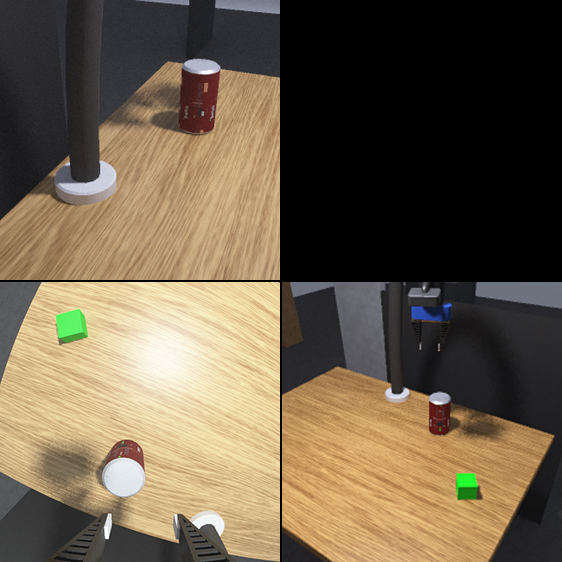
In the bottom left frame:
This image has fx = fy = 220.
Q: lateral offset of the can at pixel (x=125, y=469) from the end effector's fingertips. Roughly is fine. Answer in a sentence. That's 1 in to the left.
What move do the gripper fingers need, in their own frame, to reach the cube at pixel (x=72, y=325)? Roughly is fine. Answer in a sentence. I'd say 5 in to the left, 8 in up and 9 in forward.
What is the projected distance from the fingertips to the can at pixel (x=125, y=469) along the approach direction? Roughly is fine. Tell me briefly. The can at pixel (x=125, y=469): 6 in.
